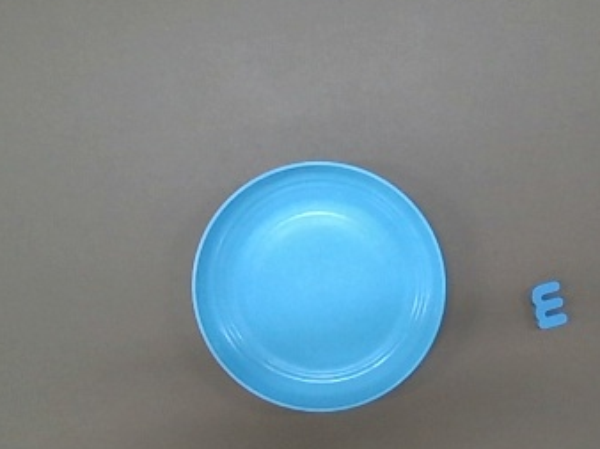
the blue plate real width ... 0.20 m
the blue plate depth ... 0.55 m
